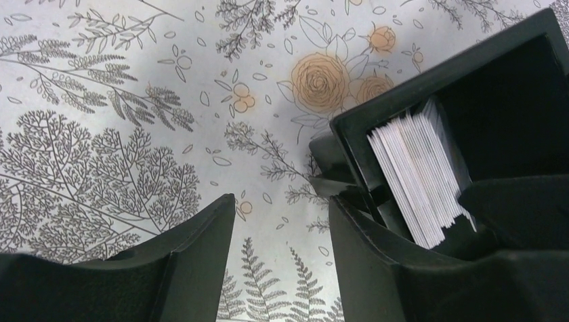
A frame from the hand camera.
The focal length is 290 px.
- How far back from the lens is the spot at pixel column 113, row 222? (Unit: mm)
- Roughly 164mm
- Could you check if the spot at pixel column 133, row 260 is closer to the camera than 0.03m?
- No
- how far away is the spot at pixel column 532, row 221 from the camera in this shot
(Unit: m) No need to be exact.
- Roughly 0.11m
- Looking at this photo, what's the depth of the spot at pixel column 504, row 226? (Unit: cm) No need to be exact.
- Roughly 12cm
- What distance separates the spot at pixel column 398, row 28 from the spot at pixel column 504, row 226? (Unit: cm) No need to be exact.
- Roughly 15cm
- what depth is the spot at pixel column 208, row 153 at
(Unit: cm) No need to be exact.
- Roughly 18cm
